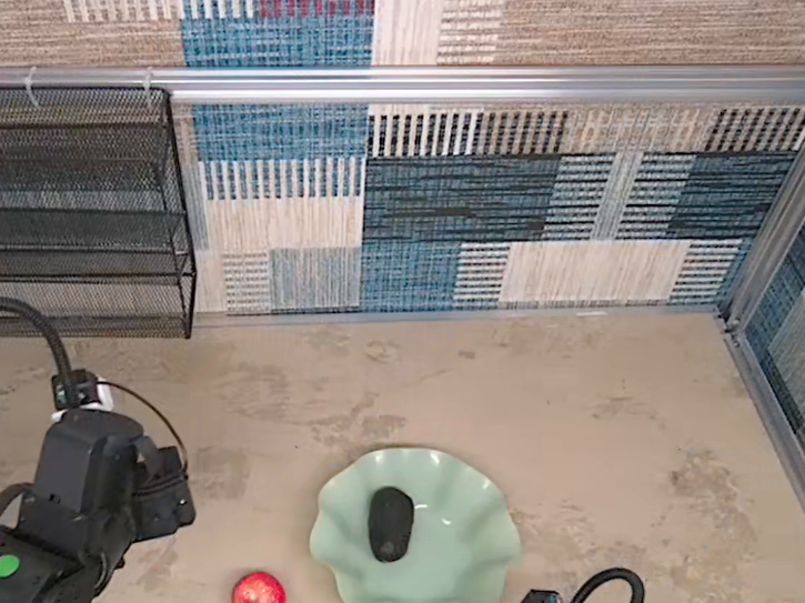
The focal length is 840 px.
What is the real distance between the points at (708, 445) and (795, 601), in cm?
22.0
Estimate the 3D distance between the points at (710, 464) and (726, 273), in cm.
33.0
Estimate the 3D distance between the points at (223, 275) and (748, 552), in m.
0.764
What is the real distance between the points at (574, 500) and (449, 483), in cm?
16.5
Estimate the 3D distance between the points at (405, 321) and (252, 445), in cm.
33.1
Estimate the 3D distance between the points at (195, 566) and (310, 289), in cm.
46.1
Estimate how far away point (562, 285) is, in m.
1.252
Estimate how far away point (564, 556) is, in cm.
99.0
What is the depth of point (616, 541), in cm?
100.6
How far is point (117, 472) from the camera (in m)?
0.571
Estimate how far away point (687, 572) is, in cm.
97.4
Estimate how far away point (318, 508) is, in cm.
96.2
